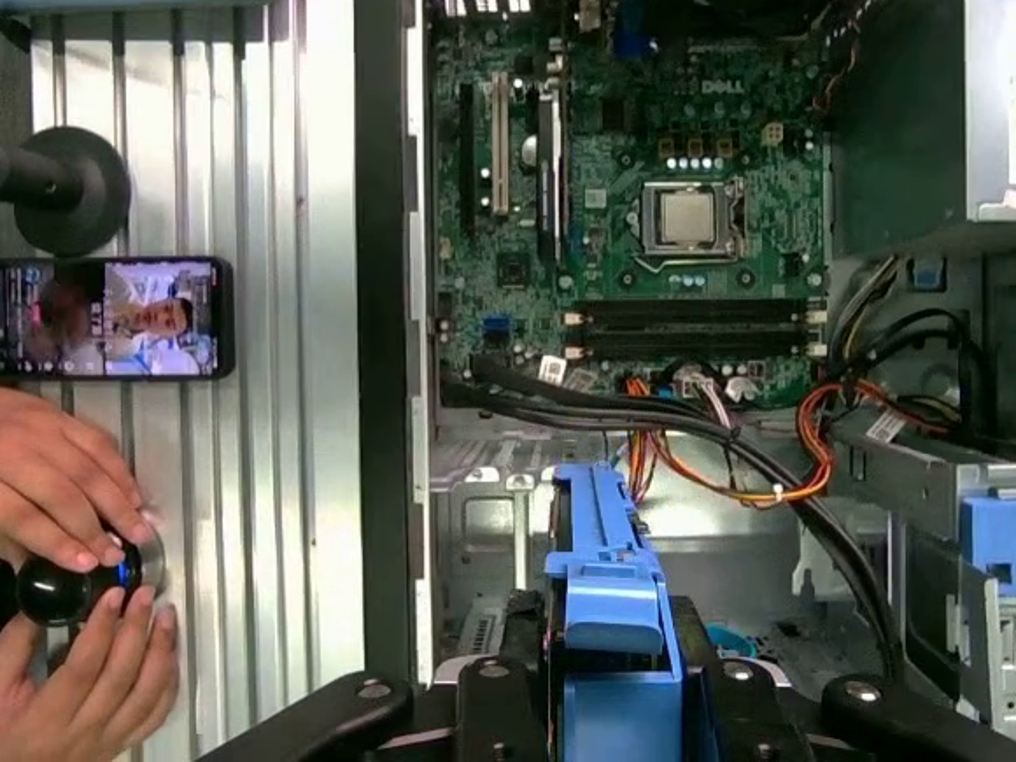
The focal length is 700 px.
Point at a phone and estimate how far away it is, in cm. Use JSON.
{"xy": [107, 316], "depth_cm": 43.9}
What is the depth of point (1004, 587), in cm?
28.3
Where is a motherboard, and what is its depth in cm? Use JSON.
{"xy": [633, 188], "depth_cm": 43.3}
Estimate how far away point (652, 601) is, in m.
0.13
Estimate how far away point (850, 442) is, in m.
0.39
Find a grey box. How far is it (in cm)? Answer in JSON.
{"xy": [978, 139], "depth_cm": 29.3}
